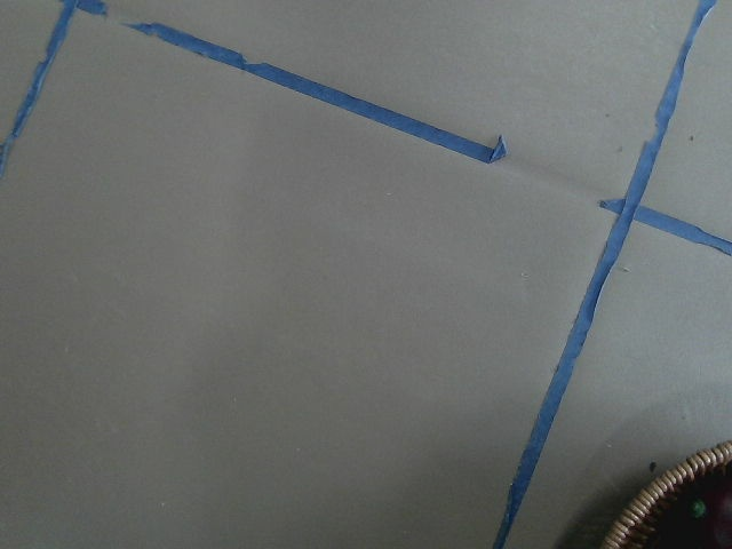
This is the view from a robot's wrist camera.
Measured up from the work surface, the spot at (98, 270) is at 0.0 cm.
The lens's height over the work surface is 34.2 cm.
